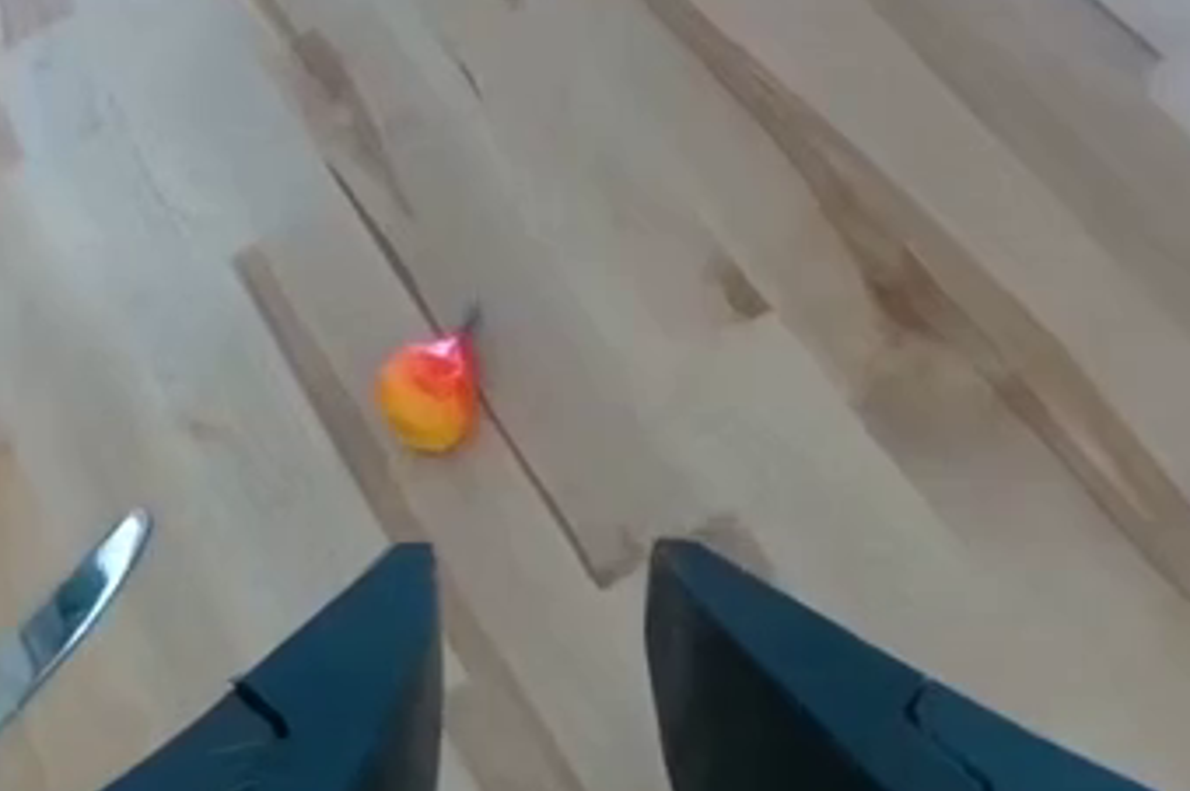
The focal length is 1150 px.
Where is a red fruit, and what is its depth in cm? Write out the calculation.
Location: (425, 393)
Edge pixels: (421, 340), (436, 454)
Size in the image = √((436 - 421)² + (454 - 340)²) = 115 px
Real size ≈ 3.3 cm
Depth = focal length · real size / size in the image = 1150 · 3.3 / 115 = 33.0 cm
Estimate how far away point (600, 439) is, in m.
0.33
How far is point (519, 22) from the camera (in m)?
0.39
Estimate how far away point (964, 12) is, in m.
0.36
